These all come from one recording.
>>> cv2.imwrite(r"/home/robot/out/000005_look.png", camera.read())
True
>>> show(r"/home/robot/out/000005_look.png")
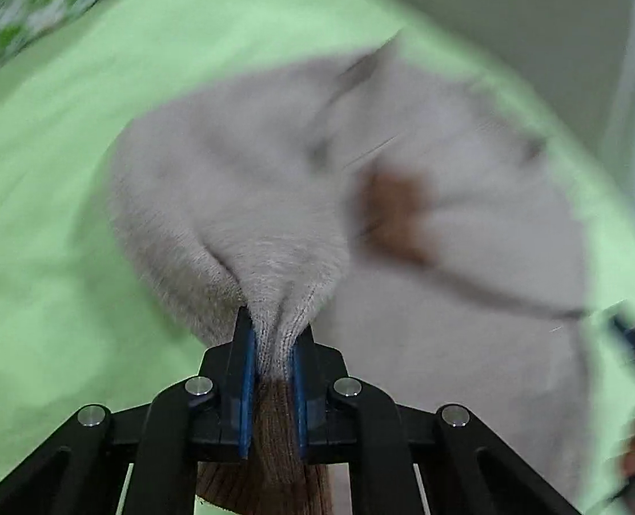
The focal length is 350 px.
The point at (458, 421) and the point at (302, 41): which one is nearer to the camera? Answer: point at (458, 421)
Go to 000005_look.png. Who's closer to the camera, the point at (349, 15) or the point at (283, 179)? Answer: point at (283, 179)
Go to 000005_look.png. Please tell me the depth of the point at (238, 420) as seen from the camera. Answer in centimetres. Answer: 7.2
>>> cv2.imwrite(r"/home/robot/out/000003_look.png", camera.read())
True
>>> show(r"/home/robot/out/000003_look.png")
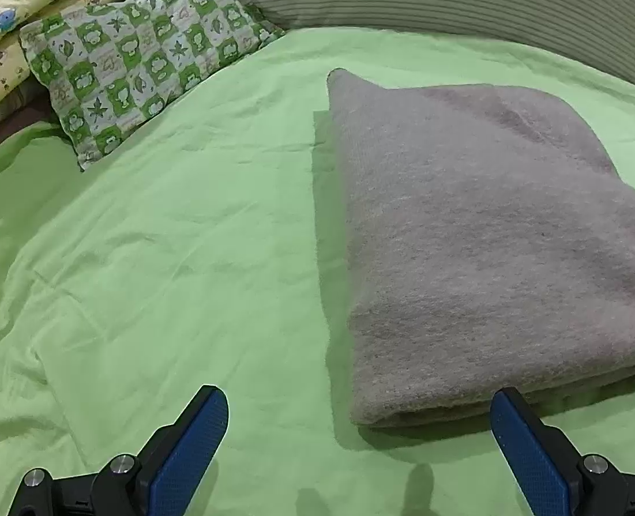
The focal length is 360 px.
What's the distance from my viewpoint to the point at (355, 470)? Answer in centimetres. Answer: 14.0
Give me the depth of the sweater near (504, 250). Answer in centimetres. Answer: 15.0
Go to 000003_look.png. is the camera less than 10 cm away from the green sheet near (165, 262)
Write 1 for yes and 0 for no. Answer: 0
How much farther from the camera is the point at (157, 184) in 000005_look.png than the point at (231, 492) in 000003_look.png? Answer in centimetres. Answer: 4.9
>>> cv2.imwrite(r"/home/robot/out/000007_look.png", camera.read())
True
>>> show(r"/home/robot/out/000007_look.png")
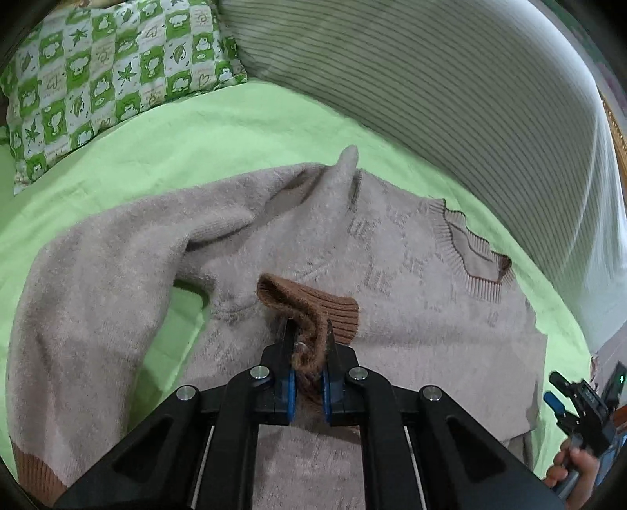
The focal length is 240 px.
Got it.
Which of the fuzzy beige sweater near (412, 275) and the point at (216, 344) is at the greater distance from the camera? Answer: fuzzy beige sweater near (412, 275)
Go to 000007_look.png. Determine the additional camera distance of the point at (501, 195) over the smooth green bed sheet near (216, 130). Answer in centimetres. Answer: 6.4
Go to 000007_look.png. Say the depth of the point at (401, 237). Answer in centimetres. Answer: 22.6
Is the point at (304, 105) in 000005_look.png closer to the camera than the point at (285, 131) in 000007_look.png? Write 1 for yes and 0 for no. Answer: 0
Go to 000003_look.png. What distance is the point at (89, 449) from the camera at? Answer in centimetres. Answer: 15.0
